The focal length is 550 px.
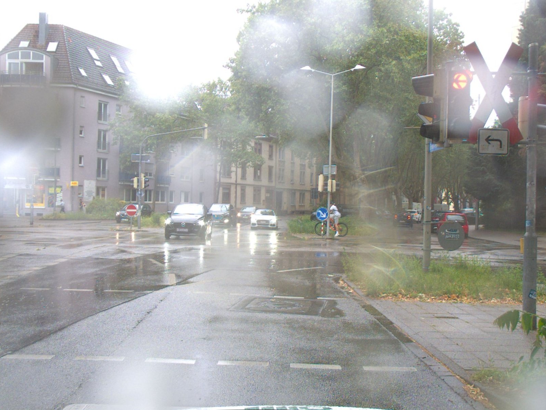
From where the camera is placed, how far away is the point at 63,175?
52.1 metres

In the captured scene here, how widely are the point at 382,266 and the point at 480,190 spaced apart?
33.5 m

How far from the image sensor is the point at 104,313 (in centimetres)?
736

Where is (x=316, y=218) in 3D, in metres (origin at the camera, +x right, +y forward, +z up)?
(2.17, 27.73, -0.64)

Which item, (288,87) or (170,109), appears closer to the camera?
(288,87)

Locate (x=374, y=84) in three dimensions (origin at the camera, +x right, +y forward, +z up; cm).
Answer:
(617, 3372, 701)

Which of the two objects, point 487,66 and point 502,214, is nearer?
point 487,66

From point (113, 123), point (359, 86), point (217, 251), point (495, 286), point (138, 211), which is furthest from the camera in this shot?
point (113, 123)

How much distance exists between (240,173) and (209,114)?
15487mm

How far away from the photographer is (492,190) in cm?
4187

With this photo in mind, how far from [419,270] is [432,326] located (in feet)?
14.6

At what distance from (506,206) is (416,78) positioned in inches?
1745

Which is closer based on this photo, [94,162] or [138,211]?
[138,211]

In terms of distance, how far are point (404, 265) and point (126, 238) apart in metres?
20.8

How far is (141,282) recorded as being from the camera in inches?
1155

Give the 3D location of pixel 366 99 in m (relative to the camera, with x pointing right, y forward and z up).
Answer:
(5.88, 34.75, 6.31)

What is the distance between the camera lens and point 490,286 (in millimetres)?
9904

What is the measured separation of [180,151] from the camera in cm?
6637

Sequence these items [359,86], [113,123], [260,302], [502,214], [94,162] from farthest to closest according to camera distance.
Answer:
[94,162]
[113,123]
[502,214]
[359,86]
[260,302]

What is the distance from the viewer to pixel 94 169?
179 ft

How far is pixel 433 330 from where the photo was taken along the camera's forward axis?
699cm

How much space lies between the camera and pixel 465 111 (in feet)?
23.1

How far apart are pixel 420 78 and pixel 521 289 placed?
15.1 ft
